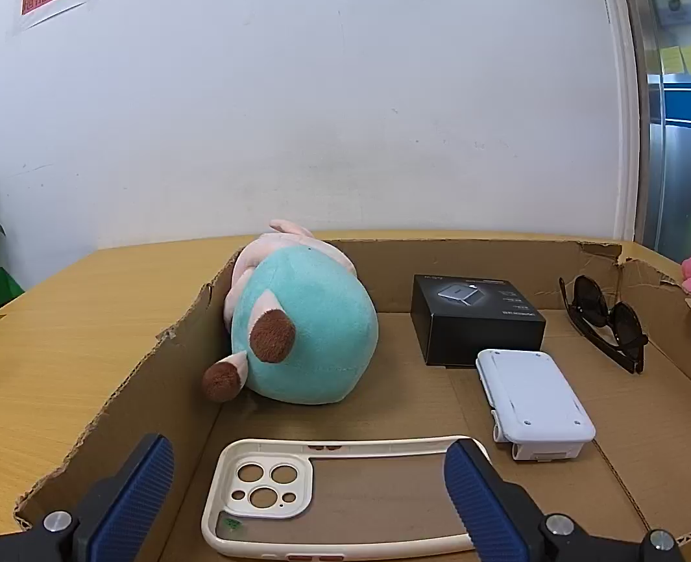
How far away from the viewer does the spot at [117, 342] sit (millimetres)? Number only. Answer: 363
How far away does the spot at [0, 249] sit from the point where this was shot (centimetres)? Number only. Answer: 79.9
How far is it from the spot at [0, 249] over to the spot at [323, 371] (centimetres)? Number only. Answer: 110.1
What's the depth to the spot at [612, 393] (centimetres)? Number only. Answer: 26.2
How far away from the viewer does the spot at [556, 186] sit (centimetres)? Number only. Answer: 83.9
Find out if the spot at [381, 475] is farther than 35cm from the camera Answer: No.
